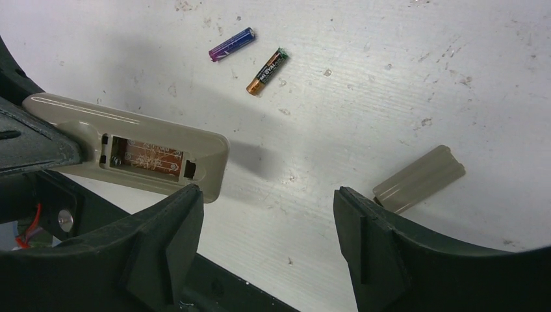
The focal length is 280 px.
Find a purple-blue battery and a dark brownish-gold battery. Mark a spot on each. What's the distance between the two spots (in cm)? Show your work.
Purple-blue battery: pixel (245, 37), depth: about 23.1 cm
Dark brownish-gold battery: pixel (257, 84), depth: about 22.9 cm
Gap in the image plane: about 4.1 cm
Depth gap = 23.1 - 22.9 = 0.2 cm
Straight-line distance = sqrt(gap in the image plane^2 + depth gap^2) = sqrt(4.1^2 + 0.2^2) = 4.1 cm
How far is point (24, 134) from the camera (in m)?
0.17
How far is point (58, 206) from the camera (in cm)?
35.7
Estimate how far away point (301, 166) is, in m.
0.23
